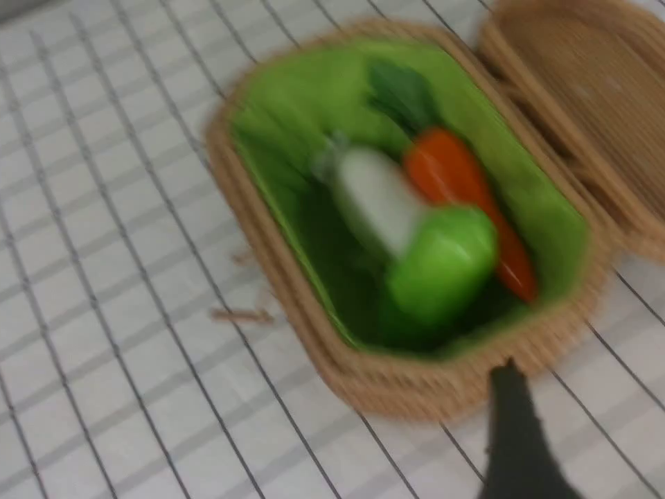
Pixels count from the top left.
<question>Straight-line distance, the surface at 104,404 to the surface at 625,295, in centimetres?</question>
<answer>36.5</answer>
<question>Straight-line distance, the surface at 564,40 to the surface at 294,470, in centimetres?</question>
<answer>38.2</answer>
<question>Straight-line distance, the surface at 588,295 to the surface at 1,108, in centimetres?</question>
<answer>52.1</answer>
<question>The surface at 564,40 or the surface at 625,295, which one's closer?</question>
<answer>surface at 625,295</answer>
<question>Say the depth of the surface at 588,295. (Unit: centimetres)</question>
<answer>30.7</answer>
